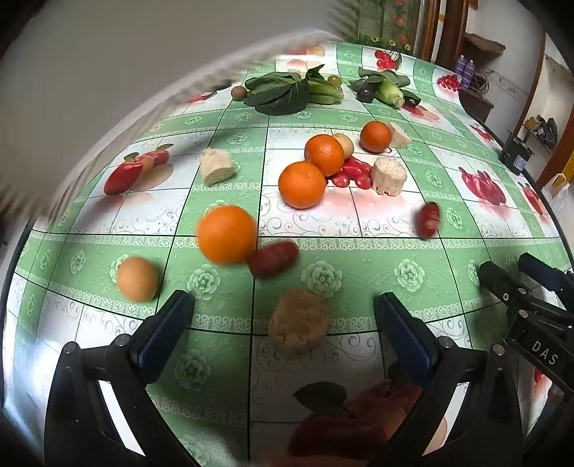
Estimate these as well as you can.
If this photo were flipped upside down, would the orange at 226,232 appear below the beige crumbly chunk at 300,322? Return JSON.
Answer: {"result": "yes"}
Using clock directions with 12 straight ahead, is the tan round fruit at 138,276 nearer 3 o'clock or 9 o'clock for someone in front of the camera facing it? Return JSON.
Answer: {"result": "3 o'clock"}
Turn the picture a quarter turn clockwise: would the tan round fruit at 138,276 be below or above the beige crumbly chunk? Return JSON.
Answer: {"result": "above"}
